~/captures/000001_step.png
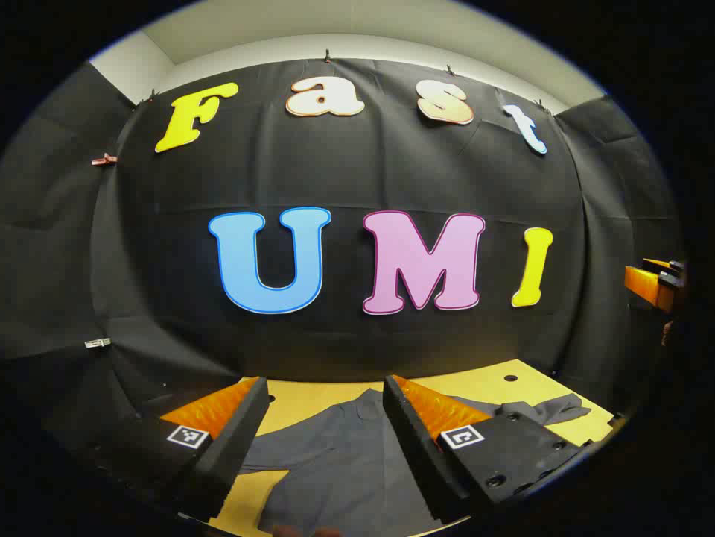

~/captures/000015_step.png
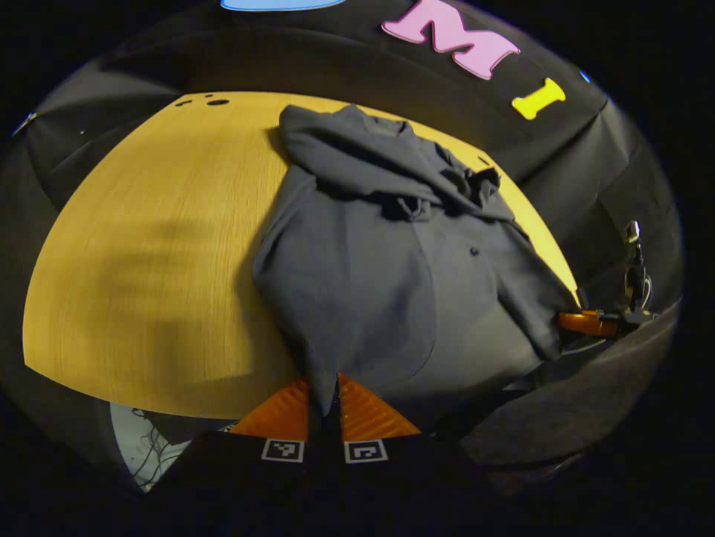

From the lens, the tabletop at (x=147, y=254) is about 0.160 m away.
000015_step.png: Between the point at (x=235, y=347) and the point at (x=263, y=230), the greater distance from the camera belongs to the point at (x=263, y=230).
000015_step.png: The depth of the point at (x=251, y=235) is 0.213 m.
